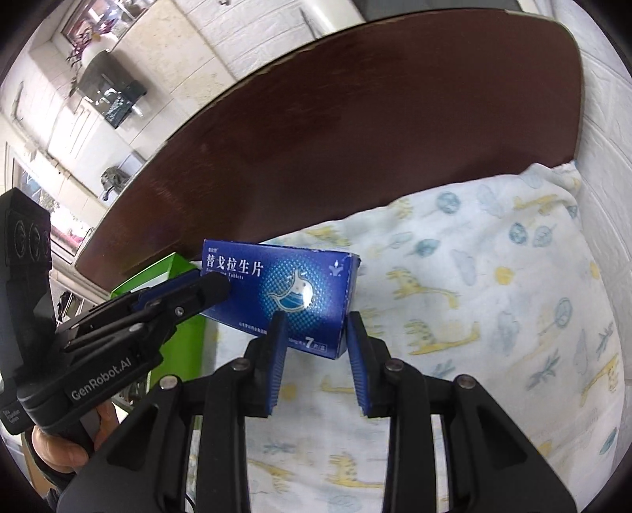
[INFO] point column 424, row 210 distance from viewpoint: 184 millimetres
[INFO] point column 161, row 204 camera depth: 203 millimetres
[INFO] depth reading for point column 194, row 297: 136 millimetres
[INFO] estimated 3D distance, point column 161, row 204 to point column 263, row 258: 156 millimetres
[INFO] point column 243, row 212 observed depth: 214 millimetres
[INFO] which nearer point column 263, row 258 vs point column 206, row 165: point column 263, row 258
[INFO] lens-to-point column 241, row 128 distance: 142 millimetres
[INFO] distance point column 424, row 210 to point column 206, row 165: 181 millimetres
